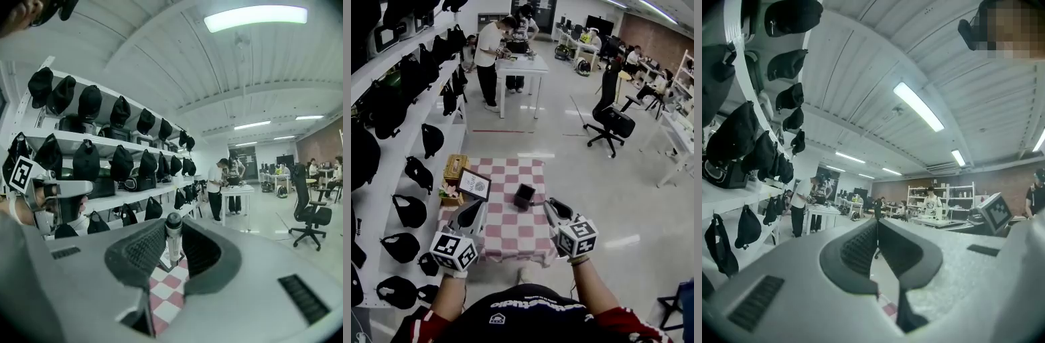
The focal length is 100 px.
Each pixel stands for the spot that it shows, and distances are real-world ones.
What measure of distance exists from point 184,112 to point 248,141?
3338mm

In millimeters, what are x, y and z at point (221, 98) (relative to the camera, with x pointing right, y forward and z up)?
(1092, 1779, 1614)

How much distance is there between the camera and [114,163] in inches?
23.48

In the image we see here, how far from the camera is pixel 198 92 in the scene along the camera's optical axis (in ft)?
6.014

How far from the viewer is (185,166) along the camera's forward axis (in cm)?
137.6

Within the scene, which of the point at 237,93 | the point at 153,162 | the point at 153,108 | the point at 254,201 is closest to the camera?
the point at 153,162

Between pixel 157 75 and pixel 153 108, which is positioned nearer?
pixel 157 75

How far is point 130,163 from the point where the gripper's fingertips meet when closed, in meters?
0.602

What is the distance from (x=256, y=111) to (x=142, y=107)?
133.42 inches

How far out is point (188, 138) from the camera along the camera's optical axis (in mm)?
1494

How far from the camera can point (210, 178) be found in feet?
6.833

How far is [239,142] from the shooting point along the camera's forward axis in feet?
12.761

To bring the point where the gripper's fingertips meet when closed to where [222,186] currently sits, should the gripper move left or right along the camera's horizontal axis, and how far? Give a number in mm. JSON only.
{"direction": "right", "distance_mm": 1085}

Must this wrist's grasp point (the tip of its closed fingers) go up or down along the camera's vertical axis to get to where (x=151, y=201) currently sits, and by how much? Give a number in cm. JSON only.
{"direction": "down", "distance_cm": 20.8}

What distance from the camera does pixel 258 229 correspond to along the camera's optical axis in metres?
1.355

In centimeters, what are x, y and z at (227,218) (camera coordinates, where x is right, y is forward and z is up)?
(128.9, 207.2, -110.0)

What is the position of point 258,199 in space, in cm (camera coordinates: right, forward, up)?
(294.5, 273.7, -96.6)

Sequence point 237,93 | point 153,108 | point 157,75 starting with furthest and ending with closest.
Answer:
1. point 153,108
2. point 237,93
3. point 157,75

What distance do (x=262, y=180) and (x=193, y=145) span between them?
4.152 meters

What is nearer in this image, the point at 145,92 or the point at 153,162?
the point at 153,162

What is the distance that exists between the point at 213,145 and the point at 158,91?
3.287 metres

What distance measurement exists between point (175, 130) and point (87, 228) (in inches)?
57.66

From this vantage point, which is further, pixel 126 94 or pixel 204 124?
pixel 204 124

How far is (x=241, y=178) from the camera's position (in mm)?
2168

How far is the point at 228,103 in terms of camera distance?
6.911ft

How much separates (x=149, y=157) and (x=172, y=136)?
104.4cm

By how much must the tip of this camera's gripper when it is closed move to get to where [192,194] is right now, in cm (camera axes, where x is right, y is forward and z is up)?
(34.1, 146.8, -31.0)
